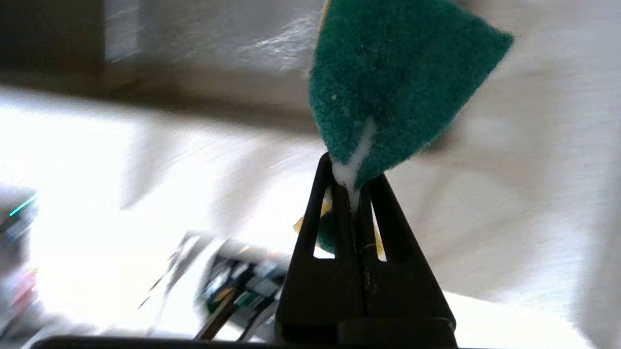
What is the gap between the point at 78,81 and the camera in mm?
458

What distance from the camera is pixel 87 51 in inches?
18.12

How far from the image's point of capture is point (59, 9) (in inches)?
16.62

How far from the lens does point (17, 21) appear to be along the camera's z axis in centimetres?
38.7

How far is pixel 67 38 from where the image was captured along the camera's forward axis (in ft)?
1.430

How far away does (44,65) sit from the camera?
419 millimetres

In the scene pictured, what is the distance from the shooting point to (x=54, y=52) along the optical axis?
425 millimetres

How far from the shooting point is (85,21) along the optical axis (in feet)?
1.474

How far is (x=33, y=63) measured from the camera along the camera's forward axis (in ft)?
1.341
